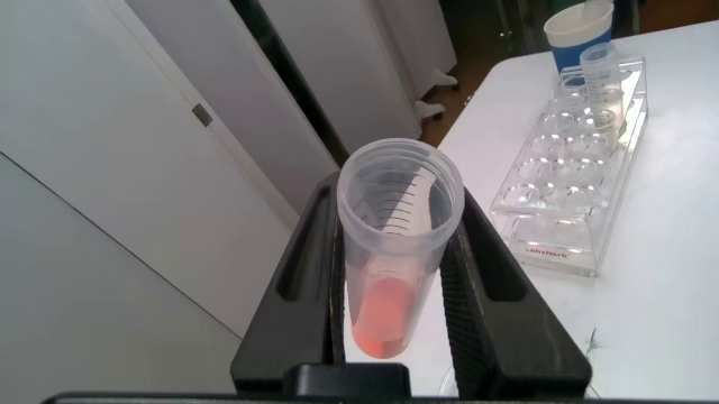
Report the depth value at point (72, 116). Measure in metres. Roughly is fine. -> about 0.73 metres
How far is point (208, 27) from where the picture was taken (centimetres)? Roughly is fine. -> about 88 centimetres
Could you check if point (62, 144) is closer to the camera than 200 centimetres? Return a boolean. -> true
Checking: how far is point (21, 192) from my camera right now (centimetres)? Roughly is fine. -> about 77 centimetres
